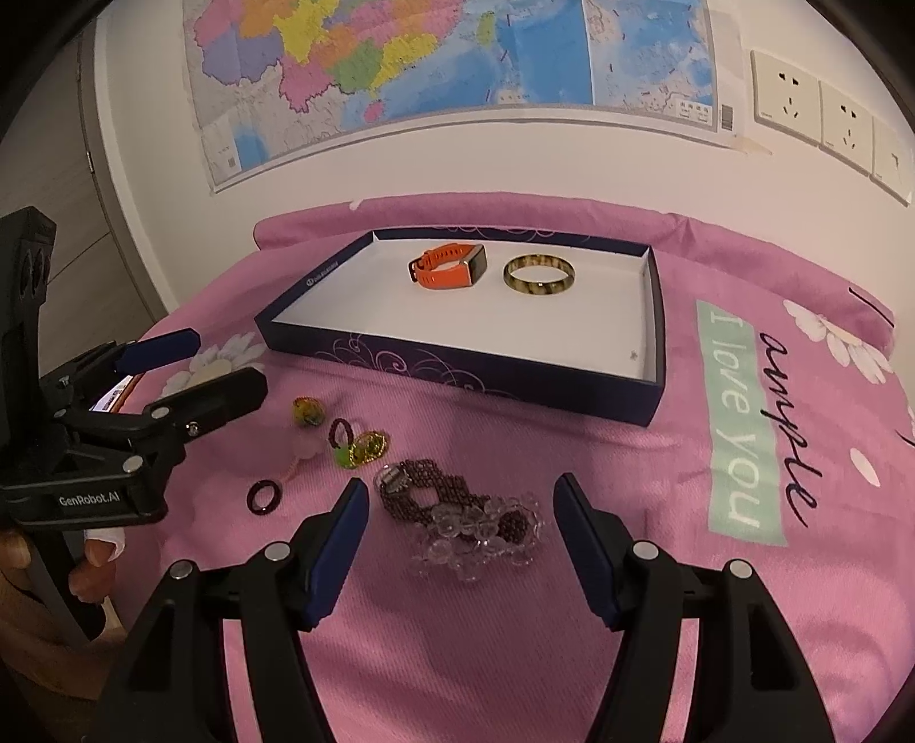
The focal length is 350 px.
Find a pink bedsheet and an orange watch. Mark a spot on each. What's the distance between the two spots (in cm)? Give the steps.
Pink bedsheet: pixel (503, 659), depth ≈ 10.4 cm
Orange watch: pixel (472, 256), depth ≈ 27.9 cm
Offset across the image ≈ 21.6 cm
Depth offset = 27.9 - 10.4 = 17.5 cm
Distance = sqrt(offset across the image^2 + depth offset^2) = sqrt(21.6^2 + 17.5^2) = 27.8 cm
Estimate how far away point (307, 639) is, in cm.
11.4
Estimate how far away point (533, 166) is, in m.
0.332
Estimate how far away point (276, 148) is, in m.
0.432
